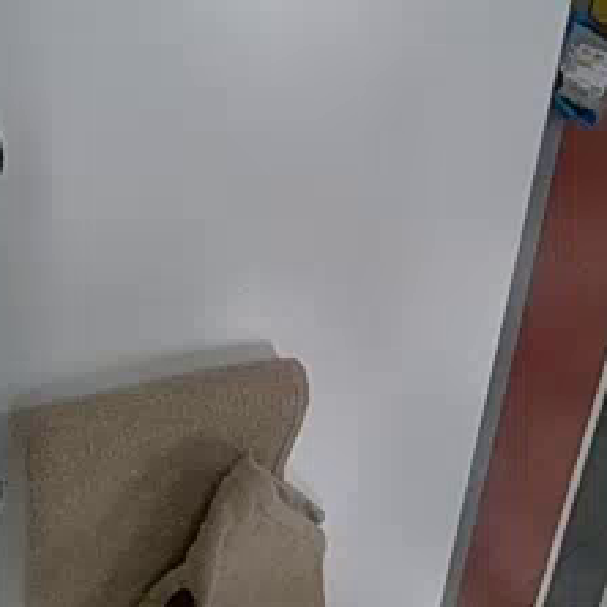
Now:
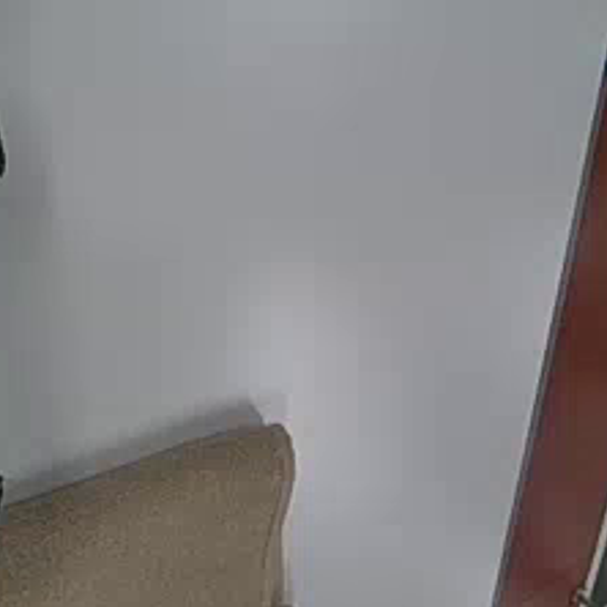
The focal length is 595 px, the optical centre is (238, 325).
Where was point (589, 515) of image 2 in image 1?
[539, 538]
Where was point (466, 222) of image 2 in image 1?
[413, 269]
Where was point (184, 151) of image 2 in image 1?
[155, 204]
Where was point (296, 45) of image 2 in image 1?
[260, 110]
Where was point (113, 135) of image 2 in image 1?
[90, 189]
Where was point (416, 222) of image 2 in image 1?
[367, 269]
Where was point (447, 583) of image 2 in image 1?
[392, 604]
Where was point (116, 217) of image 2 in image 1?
[90, 262]
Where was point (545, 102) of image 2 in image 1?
[487, 162]
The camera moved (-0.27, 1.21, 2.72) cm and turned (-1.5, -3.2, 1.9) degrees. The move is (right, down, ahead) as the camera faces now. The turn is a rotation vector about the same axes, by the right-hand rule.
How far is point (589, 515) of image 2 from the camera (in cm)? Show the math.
In image 1: (539, 538)
Lens distortion: small
With the camera's turn undone = (539, 538) rotated by (1.5, 3.2, -1.9) degrees = (586, 516)
Disparity in x = 586 − 589 = -3 px, too small to triangulate
Depth ≈ 278.4 cm
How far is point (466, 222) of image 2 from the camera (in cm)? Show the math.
In image 1: (413, 269)
Lens distortion: small
With the camera's turn undone = (413, 269) rotated by (1.5, 3.2, -1.9) degrees = (448, 246)
Disparity in y = 246 − 222 = 24 px
Pixels from centre = 246 − 325 = -79 px
Depth = (focal length × move down − pixels from centre × move ahead) ÷ disparity = (595 × 1.21 − (-79) × 2.72) ÷ 24 = (719.95 − (-214.88)) ÷ 24 = 934.83 ÷ 24 = 39.0 cm
